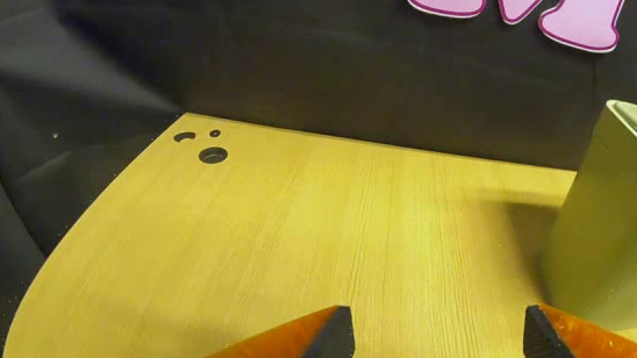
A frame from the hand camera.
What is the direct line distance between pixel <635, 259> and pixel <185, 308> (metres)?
0.506 m.
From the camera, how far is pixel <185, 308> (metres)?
0.414 m.
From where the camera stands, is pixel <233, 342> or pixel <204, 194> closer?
Pixel <233, 342>.
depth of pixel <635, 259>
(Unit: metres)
0.265 m.
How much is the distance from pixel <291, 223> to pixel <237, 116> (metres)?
0.301 m.
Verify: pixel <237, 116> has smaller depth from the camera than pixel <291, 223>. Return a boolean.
False
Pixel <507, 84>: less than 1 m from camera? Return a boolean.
True
